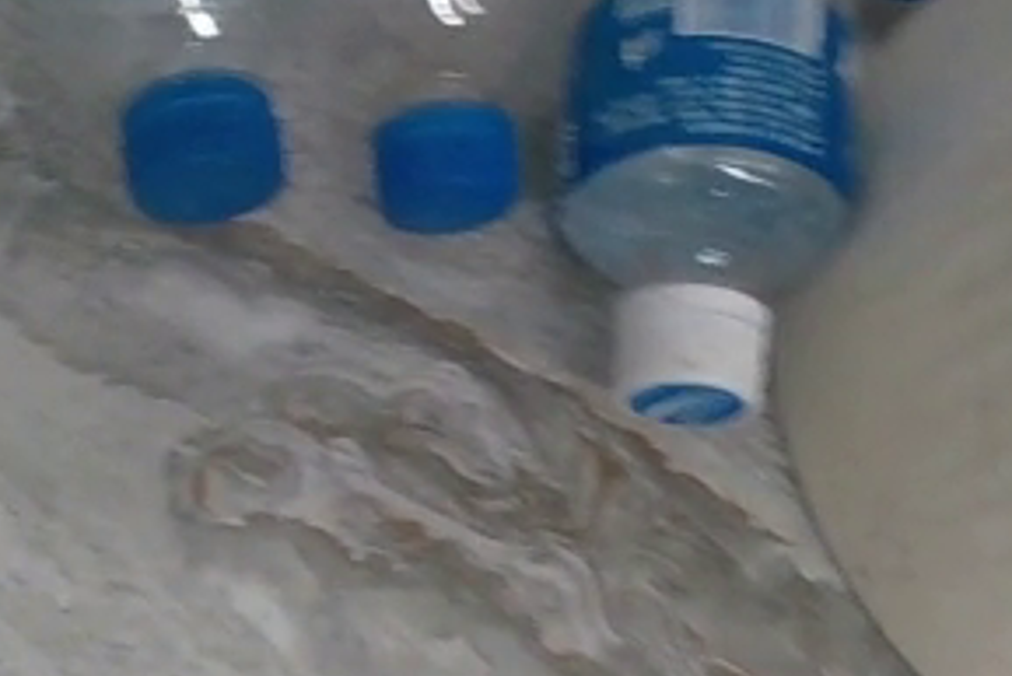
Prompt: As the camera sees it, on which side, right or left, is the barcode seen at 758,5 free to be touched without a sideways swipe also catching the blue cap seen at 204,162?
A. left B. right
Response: B. right

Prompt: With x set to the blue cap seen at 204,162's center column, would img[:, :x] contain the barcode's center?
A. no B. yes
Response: A. no

